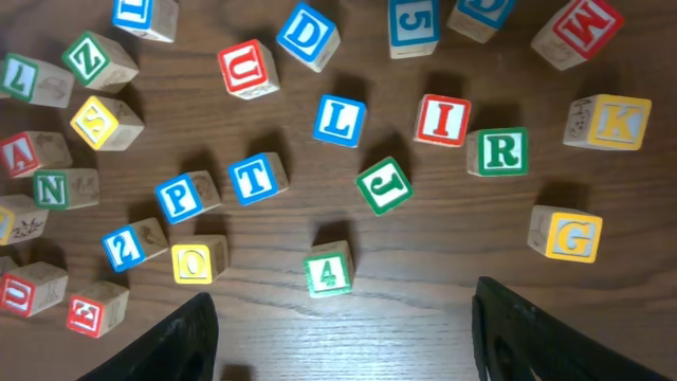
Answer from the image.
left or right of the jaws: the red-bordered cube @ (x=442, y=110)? right
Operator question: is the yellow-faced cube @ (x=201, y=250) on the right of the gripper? nope
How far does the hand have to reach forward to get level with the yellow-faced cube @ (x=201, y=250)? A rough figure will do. 14 centimetres
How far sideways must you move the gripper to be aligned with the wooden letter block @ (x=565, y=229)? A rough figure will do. 15 centimetres to the right
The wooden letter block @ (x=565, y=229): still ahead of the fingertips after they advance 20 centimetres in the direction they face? nope
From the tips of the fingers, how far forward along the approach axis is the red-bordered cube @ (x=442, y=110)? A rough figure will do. 15 centimetres
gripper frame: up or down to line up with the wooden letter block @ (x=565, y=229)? down
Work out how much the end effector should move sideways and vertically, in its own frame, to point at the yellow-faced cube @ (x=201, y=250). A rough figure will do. 10 centimetres to the left, 7 centimetres down
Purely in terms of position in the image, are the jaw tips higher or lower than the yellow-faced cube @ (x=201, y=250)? lower
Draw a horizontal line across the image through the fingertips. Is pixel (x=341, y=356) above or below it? below
